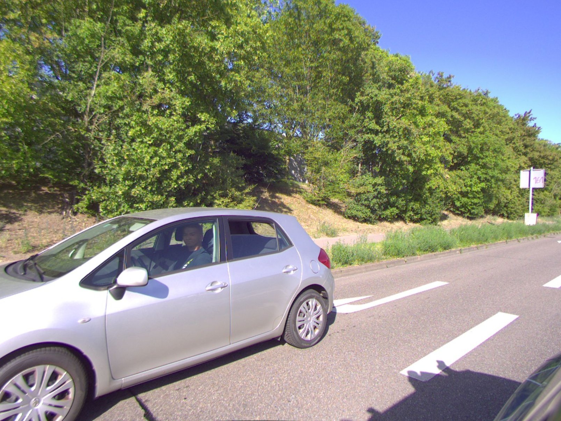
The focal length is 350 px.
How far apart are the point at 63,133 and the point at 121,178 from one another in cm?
186

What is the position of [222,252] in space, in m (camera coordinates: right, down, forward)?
(-0.80, 0.55, 4.69)

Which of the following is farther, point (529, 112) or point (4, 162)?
point (529, 112)

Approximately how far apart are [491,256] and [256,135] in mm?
10980

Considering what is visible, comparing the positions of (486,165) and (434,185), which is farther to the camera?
(486,165)

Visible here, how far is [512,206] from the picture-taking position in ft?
116

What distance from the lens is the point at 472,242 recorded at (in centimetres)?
1417

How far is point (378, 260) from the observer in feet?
30.8

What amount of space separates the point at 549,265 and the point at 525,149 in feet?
104

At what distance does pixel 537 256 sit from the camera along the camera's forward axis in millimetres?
12100

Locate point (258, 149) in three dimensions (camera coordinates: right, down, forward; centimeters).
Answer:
(-105, -279, 1652)

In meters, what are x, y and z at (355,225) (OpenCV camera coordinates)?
(3.55, 0.67, 16.99)

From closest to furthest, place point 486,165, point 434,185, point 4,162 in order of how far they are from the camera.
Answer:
point 4,162 → point 434,185 → point 486,165

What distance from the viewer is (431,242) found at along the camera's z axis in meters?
11.4

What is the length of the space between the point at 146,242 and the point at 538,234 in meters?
24.4

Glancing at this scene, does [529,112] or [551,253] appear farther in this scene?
[529,112]

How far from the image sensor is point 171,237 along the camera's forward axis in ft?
14.2

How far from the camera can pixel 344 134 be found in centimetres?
2188

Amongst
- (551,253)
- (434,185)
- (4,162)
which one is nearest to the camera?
(4,162)

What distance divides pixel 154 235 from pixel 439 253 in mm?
10915

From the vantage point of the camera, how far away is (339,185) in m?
18.0

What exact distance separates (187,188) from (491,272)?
8892 millimetres

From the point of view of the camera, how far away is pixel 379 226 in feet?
59.7
